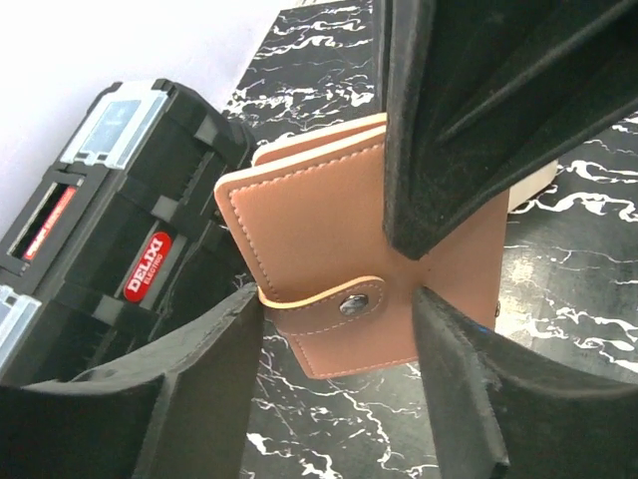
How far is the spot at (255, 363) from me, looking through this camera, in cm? 13.2 centimeters or so.
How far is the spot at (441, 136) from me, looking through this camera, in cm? 10.2 centimeters or so.
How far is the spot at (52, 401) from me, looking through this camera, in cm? 4.4 centimeters or so.
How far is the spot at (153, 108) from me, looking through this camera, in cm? 48.4 centimeters or so.
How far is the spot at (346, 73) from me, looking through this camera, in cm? 69.0 centimeters or so.
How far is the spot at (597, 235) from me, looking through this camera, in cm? 40.0 centimeters or so.
